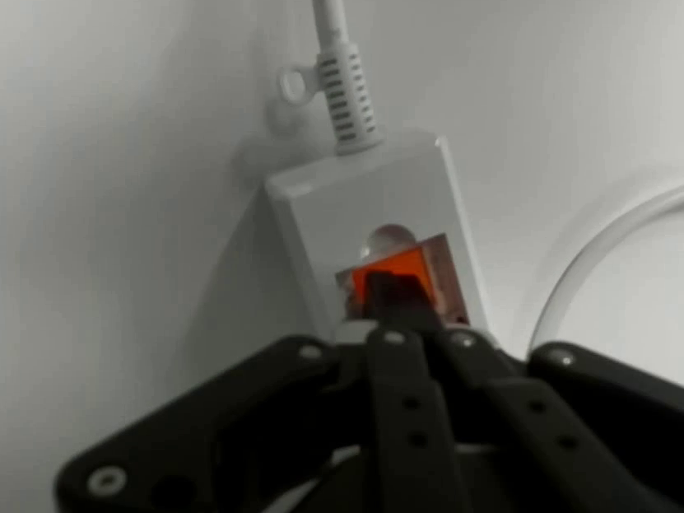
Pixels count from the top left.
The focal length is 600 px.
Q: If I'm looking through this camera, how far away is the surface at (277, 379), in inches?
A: It's about 4.3 inches away.
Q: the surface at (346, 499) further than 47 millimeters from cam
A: Yes.
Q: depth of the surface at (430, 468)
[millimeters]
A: Looks like 83 millimeters.
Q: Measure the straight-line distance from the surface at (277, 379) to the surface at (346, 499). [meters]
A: Approximately 0.029 meters.
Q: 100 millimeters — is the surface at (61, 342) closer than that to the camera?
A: No.
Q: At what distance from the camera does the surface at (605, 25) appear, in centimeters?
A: Depth: 22.2 centimeters.
